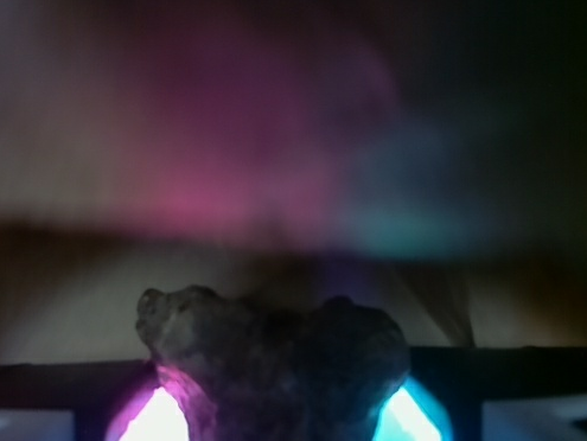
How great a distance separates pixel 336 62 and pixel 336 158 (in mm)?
20

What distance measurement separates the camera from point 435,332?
88 millimetres

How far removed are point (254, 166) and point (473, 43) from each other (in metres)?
0.06

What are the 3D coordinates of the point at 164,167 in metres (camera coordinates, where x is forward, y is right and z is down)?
(0.082, -0.027, -0.011)

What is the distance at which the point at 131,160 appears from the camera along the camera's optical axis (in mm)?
81

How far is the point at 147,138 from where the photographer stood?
81 mm

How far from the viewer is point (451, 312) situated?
0.09m

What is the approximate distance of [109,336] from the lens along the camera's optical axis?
8.0 cm

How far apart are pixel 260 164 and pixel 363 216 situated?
0.03 m

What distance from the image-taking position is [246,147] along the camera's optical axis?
0.08 meters

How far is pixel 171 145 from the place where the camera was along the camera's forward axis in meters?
0.08

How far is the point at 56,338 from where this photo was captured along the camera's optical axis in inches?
3.10

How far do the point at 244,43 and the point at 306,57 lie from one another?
0.53 inches

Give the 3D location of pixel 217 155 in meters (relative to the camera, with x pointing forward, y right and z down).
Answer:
(0.083, -0.016, -0.014)

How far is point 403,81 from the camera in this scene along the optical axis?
8.7cm

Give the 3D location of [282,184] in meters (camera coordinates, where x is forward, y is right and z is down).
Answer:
(0.085, -0.002, -0.008)
